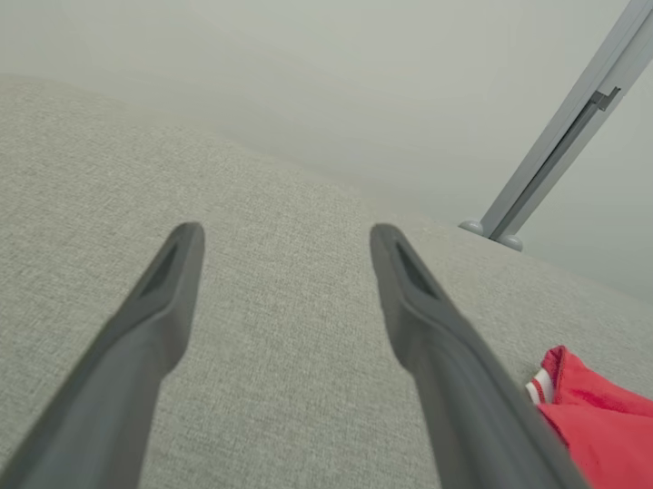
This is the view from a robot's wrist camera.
Prompt: Give me the range from the camera to the surface at 196,207. (Unit: metres)
Response: The depth is 0.308 metres.

Prompt: please estimate depth for the surface at 203,123
(Unit: metres)
Response: 0.723 metres or so.

Prompt: Okay, the surface at 197,71 versus the surface at 28,398: which one's closer to the camera?
Response: The surface at 28,398 is in front.

Prompt: Find the distance between the surface at 102,191 and the camera. (Unit: metres)
Response: 0.286 metres from the camera.

Prompt: The surface at 252,463 is it farther from camera than the surface at 278,227?
Response: No.

Prompt: Judging from the image, how far is the surface at 102,191 from the surface at 197,71 (metres)?
Response: ~0.458 metres

